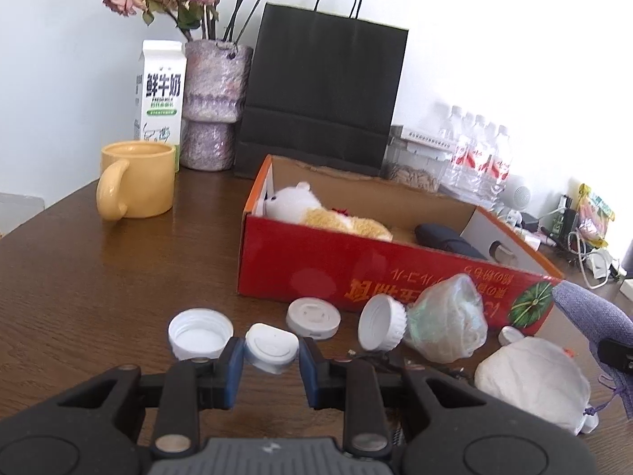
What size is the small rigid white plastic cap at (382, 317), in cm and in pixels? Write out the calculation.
Physical size ≈ 3.9 cm
Opposite edges: (378, 350), (386, 294)
Size in the image = sqrt((386 - 378)^2 + (350 - 294)^2) = 57 px
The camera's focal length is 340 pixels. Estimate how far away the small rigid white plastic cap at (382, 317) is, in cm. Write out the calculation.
Depth = focal length * physical size / size in the image = 340 * 3.9 / 57 = 23.3 cm
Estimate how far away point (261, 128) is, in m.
0.549
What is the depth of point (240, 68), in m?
0.510
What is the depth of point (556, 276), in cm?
25.9
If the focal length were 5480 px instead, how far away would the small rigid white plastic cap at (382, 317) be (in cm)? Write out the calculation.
Depth = focal length * physical size / size in the image = 5480 * 3.9 / 57 = 374.9 cm
